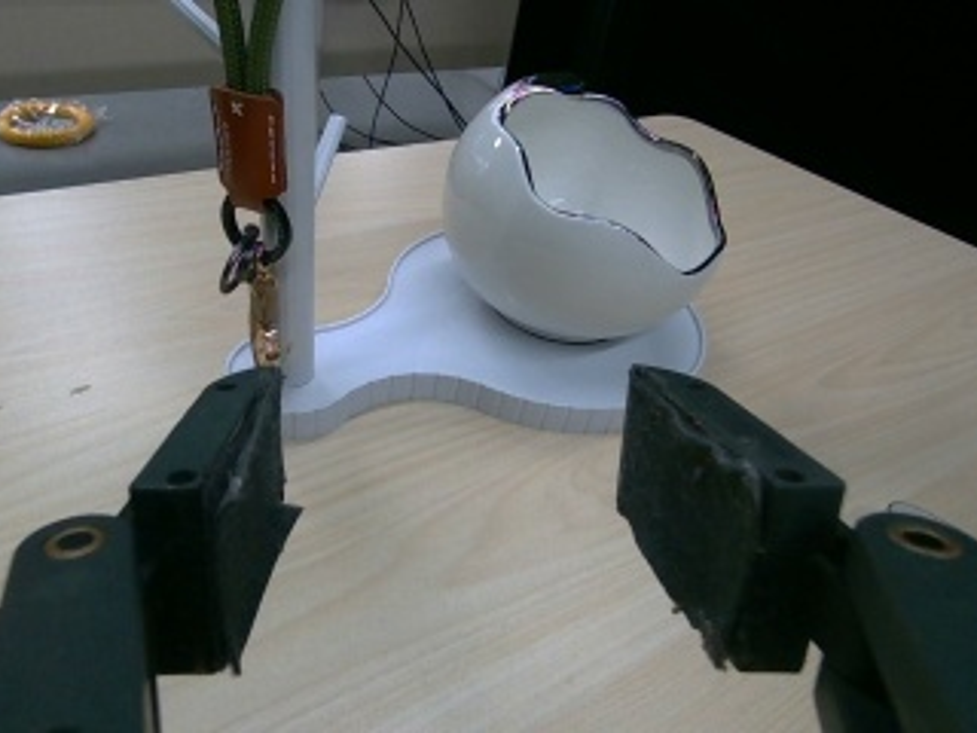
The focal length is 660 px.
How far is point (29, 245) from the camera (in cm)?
37.1
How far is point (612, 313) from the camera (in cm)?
28.2
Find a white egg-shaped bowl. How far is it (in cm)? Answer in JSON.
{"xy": [612, 233], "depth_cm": 25.8}
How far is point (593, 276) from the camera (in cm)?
26.9
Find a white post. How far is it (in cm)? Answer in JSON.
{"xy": [294, 80], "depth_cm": 20.0}
